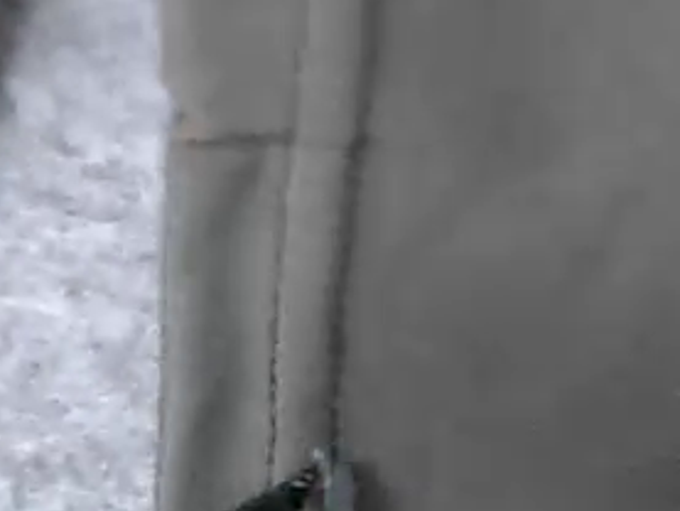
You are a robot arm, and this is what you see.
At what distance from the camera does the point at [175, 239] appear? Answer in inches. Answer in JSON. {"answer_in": 5.0}
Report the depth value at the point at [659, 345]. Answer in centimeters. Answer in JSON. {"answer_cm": 12.4}
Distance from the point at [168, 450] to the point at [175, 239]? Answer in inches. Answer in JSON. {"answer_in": 1.0}
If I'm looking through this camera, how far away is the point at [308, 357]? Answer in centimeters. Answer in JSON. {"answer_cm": 12.3}
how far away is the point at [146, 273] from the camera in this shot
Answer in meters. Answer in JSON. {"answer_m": 0.127}
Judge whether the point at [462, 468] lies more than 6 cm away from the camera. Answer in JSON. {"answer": true}
